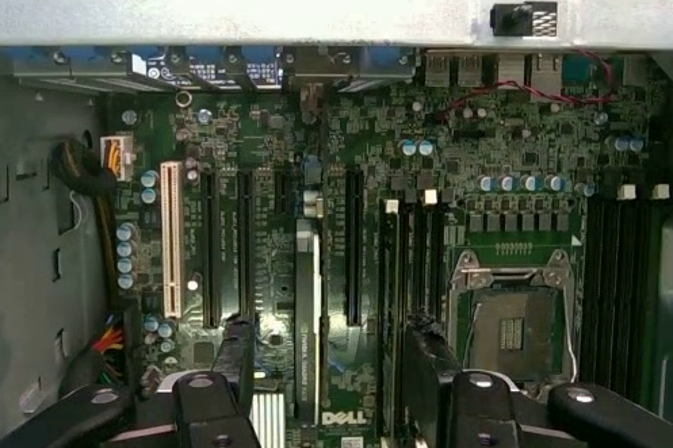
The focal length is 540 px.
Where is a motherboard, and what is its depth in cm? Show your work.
Position in the image: (244, 232)
Endpoints: (139, 303), (592, 242)
Size in the image = √((592 - 139)² + (303 - 242)²) = 457 px
Actual size ≈ 26.7 cm
Depth = focal length · actual size / size in the image = 540 · 26.7 / 457 = 31.5 cm
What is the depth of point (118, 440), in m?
0.087
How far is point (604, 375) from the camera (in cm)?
32.0
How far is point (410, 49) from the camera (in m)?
0.191
